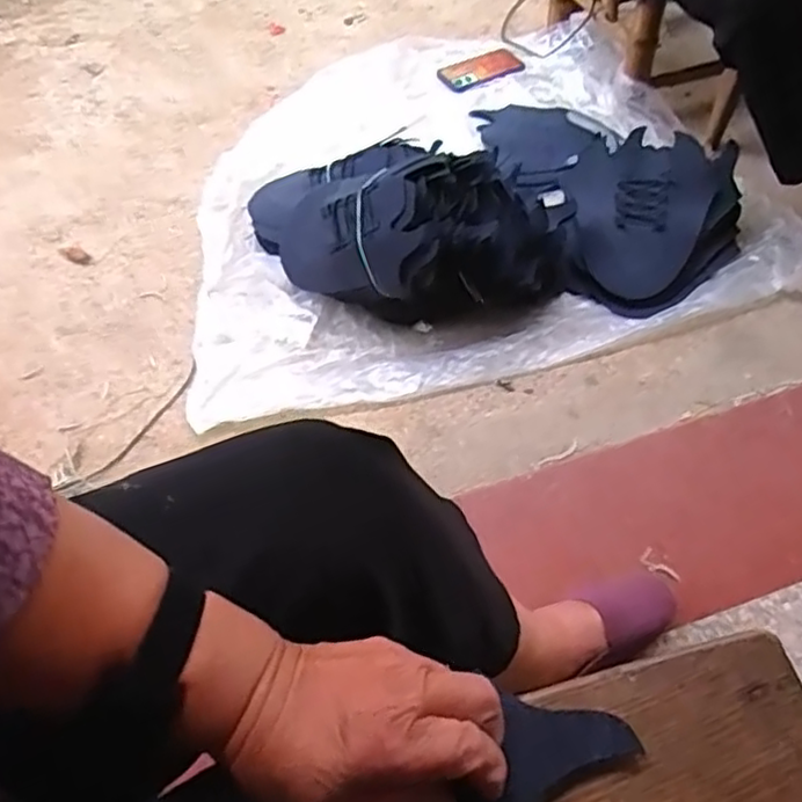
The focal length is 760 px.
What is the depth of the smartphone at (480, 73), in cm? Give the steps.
Edge pixels: (443, 83), (517, 57)
Physical size parallel to the image plane ≈ 14.6 cm
Size in pixels = sqrt((517 - 443)^2 + (83 - 57)^2) = 78 px
Distance from the camera = focal length * physical size / size in pixels = 760 * 14.6 / 78 = 142.3 cm
